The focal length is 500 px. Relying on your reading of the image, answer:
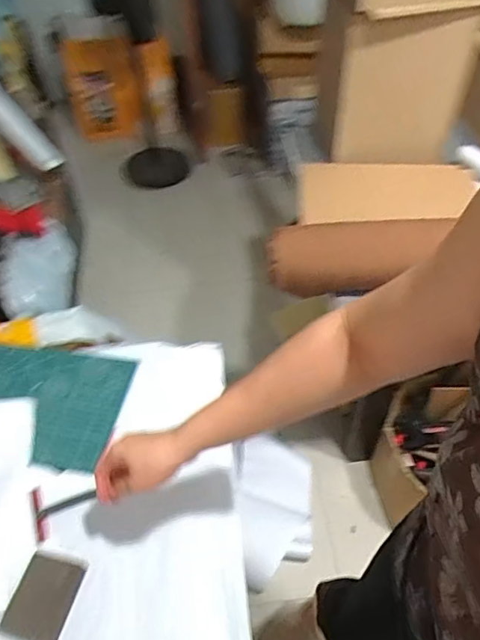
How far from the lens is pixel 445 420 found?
1.215 meters

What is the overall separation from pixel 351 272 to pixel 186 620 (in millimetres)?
605

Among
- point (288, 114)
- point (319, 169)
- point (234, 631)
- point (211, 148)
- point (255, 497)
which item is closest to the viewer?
point (234, 631)

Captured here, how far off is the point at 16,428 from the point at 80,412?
9.7cm

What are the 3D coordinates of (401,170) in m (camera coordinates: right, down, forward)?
(0.349, -0.321, 1.101)

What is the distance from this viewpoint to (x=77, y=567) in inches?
24.89

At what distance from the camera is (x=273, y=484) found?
136.3cm

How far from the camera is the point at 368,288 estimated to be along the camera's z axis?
91.5cm

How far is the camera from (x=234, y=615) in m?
0.615

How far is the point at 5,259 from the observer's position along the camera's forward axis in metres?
1.348

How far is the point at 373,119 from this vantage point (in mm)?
1129

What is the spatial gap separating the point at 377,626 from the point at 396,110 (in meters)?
1.018

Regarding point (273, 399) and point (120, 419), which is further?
point (120, 419)

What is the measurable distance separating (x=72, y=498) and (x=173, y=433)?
27.4cm

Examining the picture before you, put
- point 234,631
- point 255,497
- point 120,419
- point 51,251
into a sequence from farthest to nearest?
1. point 51,251
2. point 255,497
3. point 120,419
4. point 234,631

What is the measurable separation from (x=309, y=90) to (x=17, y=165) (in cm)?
130.3

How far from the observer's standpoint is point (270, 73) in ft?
7.033

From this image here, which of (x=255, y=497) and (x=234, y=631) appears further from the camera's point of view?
(x=255, y=497)

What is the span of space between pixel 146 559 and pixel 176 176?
6.842ft

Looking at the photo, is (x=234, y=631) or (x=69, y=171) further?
(x=69, y=171)

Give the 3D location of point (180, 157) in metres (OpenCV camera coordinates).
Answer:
(-0.280, -0.765, 2.430)

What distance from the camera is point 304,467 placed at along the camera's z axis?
139.5 cm

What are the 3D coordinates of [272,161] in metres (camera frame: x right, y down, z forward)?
(0.151, -0.722, 2.349)
